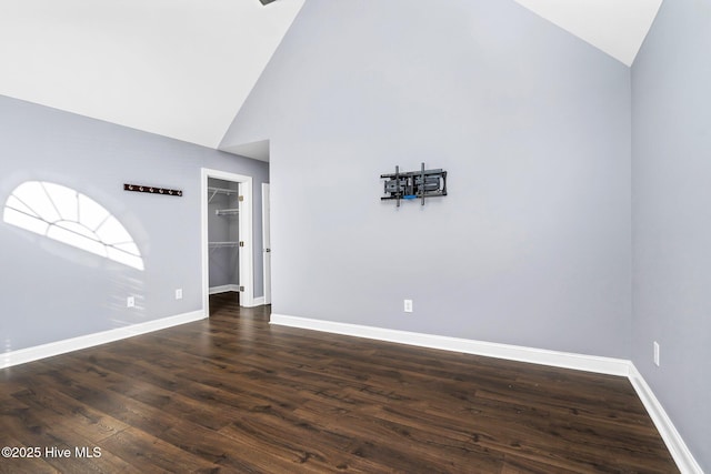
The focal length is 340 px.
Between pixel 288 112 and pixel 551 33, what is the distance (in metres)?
2.75

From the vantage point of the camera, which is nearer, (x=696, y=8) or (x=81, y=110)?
(x=696, y=8)

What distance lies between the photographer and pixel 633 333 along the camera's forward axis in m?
2.49

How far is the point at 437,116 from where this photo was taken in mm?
3193

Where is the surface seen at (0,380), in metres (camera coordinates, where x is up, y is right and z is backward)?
(-1.11, -2.75, -2.63)

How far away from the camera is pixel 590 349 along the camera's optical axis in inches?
105

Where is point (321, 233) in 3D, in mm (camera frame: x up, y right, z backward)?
(38, -388, -3889)

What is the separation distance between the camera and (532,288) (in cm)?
284

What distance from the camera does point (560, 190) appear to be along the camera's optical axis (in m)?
2.73

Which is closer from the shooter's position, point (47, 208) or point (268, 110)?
point (47, 208)

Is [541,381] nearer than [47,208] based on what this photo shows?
Yes

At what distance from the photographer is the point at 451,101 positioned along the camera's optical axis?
10.2ft

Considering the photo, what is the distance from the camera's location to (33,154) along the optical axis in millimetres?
3066

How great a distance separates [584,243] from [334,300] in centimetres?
242

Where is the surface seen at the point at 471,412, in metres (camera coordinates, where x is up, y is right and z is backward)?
(-1.08, 0.71, -2.08)

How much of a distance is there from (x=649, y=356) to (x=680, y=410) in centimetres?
60

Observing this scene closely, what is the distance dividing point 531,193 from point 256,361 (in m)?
2.76

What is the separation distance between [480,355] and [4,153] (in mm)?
4485

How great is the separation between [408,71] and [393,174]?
100 centimetres

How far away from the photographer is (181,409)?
2148 mm

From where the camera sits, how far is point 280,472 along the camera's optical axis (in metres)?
1.57

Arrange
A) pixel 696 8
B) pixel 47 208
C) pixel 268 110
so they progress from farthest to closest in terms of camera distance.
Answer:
1. pixel 268 110
2. pixel 47 208
3. pixel 696 8

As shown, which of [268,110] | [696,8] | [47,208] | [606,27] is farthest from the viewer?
[268,110]
